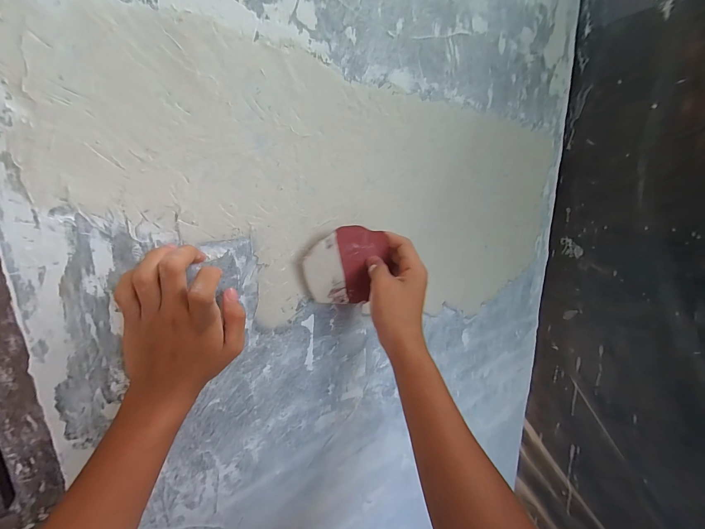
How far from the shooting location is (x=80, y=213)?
244 mm

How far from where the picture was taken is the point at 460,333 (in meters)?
0.584

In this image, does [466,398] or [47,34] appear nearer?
[47,34]

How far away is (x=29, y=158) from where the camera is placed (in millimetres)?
223

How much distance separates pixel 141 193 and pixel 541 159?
0.692 metres

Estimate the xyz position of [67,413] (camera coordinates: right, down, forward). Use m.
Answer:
(-0.242, 0.127, 0.261)

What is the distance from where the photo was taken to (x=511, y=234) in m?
0.612

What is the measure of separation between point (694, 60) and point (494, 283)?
47.7 cm

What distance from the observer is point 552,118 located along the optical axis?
2.039 ft

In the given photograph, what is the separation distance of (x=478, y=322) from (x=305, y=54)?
529mm

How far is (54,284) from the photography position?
0.242 metres

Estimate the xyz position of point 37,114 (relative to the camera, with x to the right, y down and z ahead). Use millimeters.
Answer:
(-226, -108, 221)

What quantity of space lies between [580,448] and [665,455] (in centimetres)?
17.4

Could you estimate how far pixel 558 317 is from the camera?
800mm

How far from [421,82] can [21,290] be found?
1.564ft

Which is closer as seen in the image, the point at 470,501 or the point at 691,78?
the point at 470,501

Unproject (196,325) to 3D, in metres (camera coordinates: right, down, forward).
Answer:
(-0.132, 0.052, 0.261)

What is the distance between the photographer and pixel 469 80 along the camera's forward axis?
1.564ft

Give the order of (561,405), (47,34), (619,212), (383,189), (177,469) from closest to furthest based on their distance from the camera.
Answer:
1. (47,34)
2. (177,469)
3. (383,189)
4. (619,212)
5. (561,405)

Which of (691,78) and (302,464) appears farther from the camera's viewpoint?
(691,78)

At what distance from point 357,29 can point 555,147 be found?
1.689 feet

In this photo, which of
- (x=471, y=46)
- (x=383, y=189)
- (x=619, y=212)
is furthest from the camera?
(x=619, y=212)

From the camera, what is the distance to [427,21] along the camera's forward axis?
0.407 metres
